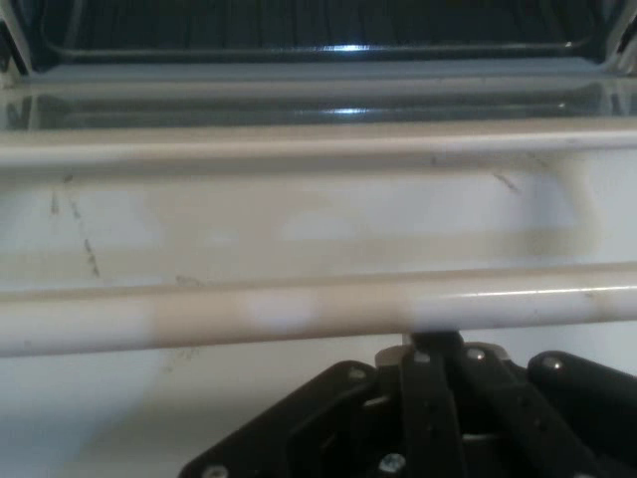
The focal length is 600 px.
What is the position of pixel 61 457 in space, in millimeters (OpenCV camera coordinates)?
(-129, 110, 304)

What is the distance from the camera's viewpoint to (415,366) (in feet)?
0.438

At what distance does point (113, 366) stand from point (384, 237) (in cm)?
17.8

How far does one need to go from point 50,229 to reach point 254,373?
0.158m

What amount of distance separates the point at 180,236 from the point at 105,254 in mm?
46

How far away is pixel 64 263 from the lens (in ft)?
1.187

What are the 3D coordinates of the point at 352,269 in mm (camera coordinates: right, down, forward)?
(21, 19, 372)

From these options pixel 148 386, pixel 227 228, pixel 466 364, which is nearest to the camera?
pixel 466 364

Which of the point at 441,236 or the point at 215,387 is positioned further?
the point at 441,236

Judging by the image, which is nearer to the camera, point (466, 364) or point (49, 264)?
point (466, 364)

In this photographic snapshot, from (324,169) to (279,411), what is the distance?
0.305 m

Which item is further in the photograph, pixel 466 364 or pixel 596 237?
pixel 596 237

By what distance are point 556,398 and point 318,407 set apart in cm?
5.5

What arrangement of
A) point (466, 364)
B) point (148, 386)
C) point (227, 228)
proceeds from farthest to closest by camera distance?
point (227, 228), point (148, 386), point (466, 364)

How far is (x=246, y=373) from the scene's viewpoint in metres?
0.332

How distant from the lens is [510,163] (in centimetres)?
42.3

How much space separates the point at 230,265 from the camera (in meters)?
0.368

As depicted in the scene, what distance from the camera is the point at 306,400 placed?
123 mm

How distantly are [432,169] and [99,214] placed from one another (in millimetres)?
223

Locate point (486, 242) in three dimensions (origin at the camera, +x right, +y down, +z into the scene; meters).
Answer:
(0.107, 0.003, 0.388)

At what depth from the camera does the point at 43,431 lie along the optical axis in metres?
0.309

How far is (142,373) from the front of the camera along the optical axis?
12.96 inches

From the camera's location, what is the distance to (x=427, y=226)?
0.392m
